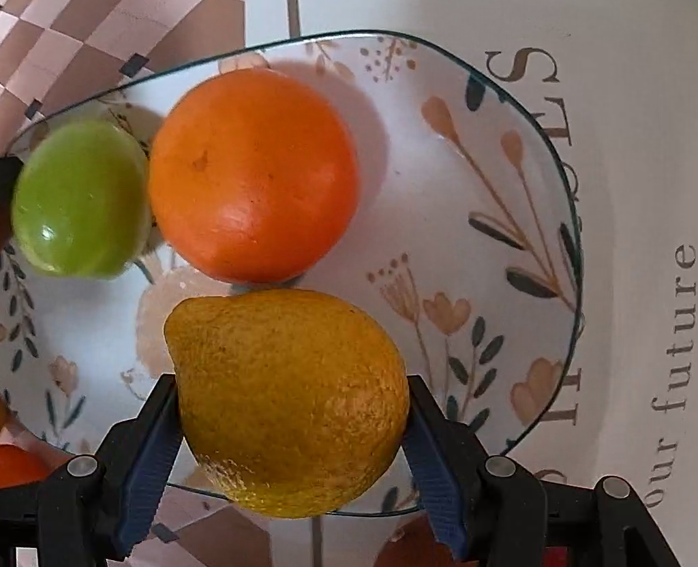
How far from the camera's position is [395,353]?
0.098 metres

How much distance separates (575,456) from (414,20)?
0.180 metres

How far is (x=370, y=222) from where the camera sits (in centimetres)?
14.1

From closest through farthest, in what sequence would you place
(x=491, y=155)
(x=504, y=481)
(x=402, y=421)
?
(x=504, y=481) < (x=402, y=421) < (x=491, y=155)

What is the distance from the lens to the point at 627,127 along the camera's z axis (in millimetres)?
128

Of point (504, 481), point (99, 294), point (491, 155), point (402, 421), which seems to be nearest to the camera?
point (504, 481)

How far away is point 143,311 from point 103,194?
6.3cm

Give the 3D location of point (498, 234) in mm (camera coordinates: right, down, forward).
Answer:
(48, -15, 127)

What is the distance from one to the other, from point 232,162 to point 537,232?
8.8cm

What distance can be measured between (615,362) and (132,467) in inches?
6.17

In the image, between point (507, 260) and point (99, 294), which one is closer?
point (507, 260)

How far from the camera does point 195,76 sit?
130 millimetres

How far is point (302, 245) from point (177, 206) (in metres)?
0.035

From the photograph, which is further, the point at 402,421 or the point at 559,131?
the point at 559,131

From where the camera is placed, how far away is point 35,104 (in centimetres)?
18.0

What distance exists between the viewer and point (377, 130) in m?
0.134

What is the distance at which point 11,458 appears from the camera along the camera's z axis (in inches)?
6.55

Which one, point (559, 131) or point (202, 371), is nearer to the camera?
point (202, 371)

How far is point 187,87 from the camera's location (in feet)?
0.433

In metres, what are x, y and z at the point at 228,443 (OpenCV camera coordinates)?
(-0.025, 0.035, 0.083)

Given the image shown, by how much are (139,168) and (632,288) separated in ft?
0.591

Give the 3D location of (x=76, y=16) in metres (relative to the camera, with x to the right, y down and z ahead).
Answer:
(-0.155, -0.160, 0.173)

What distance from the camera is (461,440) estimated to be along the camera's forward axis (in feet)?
0.289
